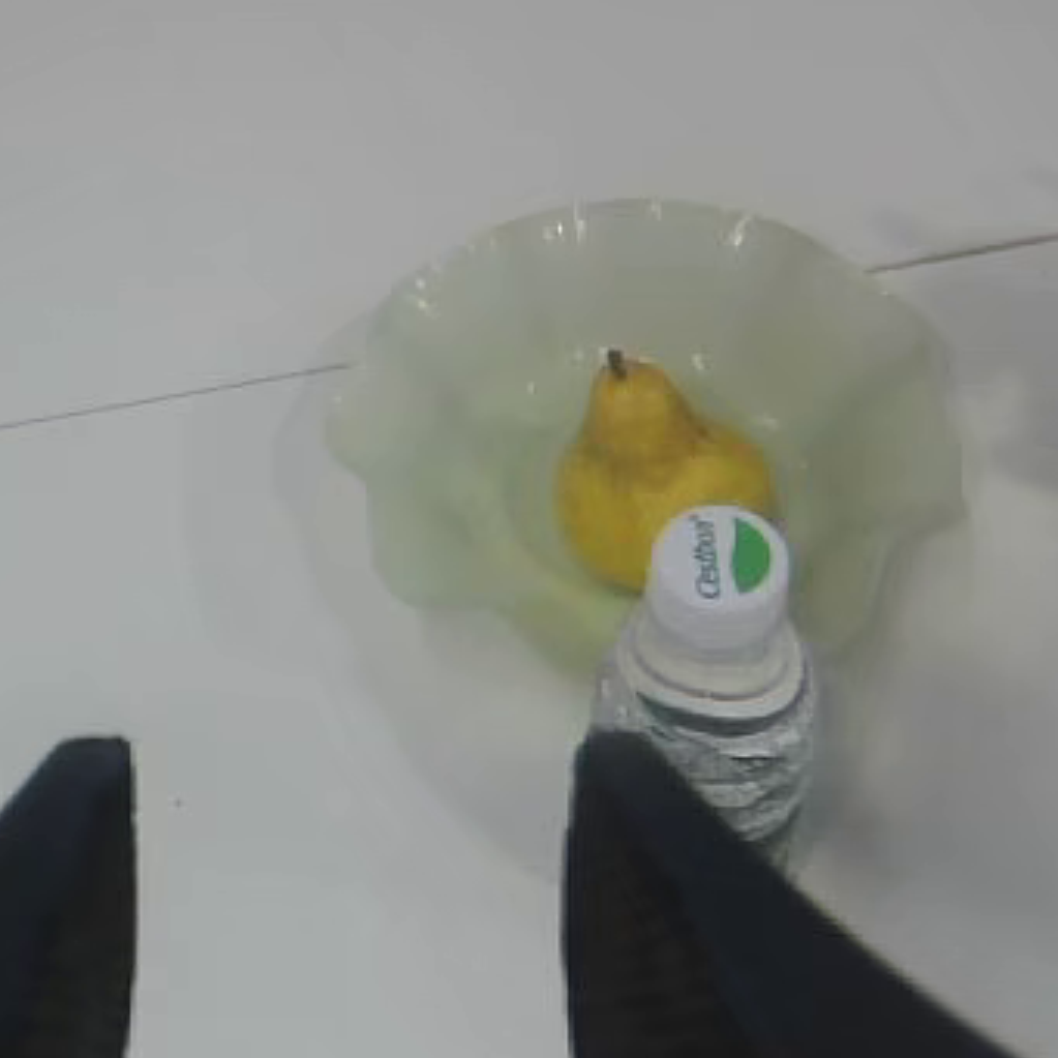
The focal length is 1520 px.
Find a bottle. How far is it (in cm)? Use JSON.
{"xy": [705, 677], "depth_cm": 37.1}
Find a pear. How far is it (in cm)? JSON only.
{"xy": [643, 460], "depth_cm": 51.1}
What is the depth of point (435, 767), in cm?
52.7
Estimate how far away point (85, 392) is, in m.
0.664
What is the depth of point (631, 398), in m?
0.506
